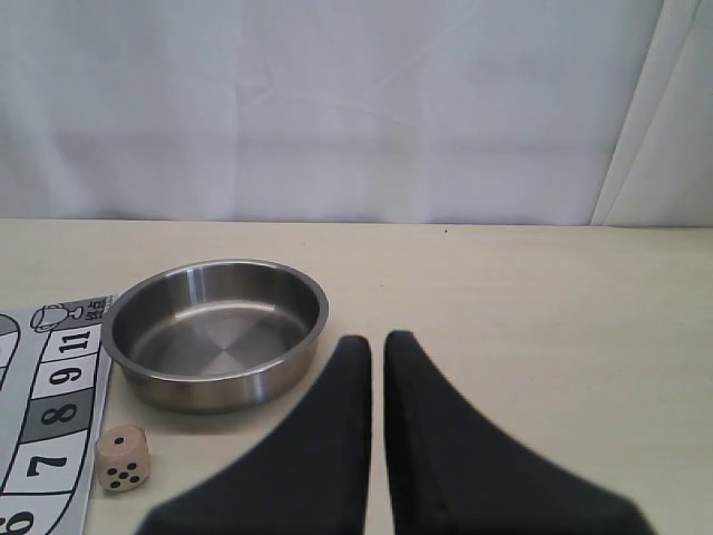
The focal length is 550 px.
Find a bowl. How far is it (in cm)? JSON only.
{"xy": [212, 391], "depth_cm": 38.7}
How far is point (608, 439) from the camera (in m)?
0.399
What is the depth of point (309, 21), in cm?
60.8
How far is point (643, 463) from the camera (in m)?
0.381
